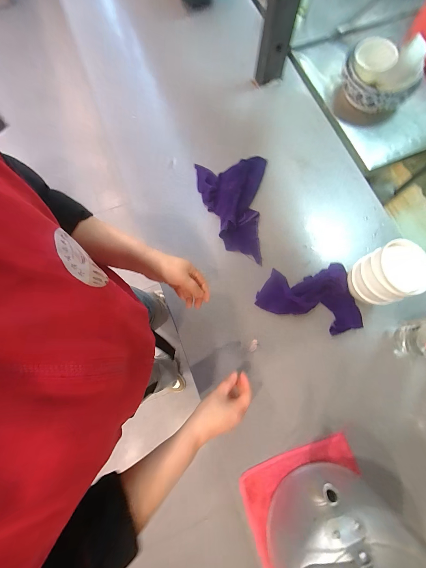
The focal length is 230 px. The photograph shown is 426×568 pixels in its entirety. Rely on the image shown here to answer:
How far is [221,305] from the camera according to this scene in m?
0.535

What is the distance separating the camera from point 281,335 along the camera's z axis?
1.737 feet

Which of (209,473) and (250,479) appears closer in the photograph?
(250,479)

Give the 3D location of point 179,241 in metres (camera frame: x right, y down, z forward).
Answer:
(-0.081, -0.103, 0.561)

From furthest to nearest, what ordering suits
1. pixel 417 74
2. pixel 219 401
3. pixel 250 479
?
pixel 417 74, pixel 250 479, pixel 219 401

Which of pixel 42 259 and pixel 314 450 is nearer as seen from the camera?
pixel 42 259

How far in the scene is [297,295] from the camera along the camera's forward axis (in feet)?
1.691

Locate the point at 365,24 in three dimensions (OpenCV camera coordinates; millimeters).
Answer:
(478, -814, 727)

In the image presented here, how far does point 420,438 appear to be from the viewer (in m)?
0.472

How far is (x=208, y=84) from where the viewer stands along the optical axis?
3.423 ft

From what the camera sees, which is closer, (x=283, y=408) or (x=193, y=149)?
(x=283, y=408)

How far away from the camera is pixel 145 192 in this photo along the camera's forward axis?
2.062 m

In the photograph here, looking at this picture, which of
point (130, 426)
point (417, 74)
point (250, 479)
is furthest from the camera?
point (130, 426)

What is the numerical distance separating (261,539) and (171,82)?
5.481 feet

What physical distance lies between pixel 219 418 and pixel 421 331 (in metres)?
0.499

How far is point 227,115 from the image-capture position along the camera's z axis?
105.2 cm

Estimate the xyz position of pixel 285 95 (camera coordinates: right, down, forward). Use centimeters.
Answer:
(21.0, -55.0, 67.4)

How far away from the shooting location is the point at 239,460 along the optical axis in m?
0.472

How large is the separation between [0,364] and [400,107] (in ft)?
3.224

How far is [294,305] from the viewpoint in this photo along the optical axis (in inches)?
20.11

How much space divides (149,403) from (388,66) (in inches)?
58.47

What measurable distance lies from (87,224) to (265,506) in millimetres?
588

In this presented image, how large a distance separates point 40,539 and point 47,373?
0.114 meters
